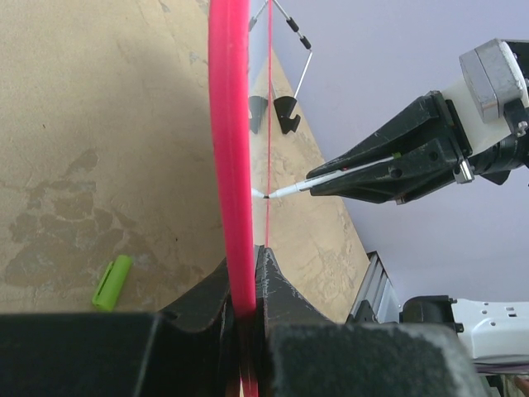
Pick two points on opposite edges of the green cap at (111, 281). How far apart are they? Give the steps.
Physical size ≈ 1.5 cm
Opposite edges: (102, 277), (121, 286)
Size in pixels = √((121 − 102)² + (286 − 277)²) = 21 px
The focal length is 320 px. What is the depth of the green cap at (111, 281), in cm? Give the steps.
Depth = focal length × physical size ÷ size in pixels = 320 × 1.5 ÷ 21 = 22.9 cm
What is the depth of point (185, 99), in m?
0.38
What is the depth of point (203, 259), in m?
0.32
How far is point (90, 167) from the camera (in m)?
0.25
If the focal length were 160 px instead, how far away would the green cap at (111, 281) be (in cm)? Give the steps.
Depth = focal length × physical size ÷ size in pixels = 160 × 1.5 ÷ 21 = 11.4 cm
